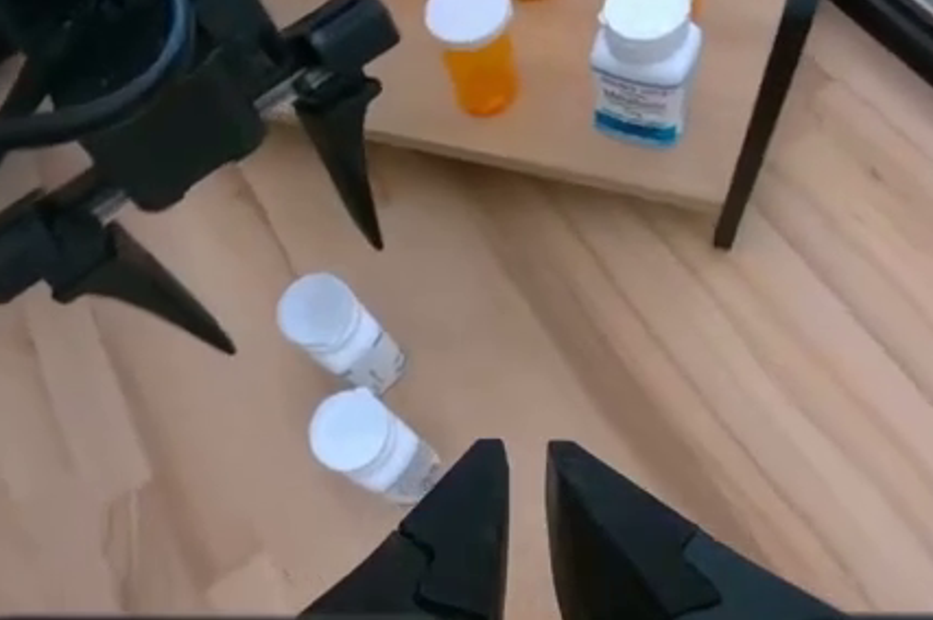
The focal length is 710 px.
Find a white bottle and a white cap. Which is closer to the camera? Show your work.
White bottle: at (647, 49), depth ≈ 32.6 cm
White cap: at (466, 5), depth ≈ 37.0 cm
Comparison: 32.6 < 37.0
Closer: white bottle
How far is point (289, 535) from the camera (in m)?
0.407
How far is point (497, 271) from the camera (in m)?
0.437
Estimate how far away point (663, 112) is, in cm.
36.5
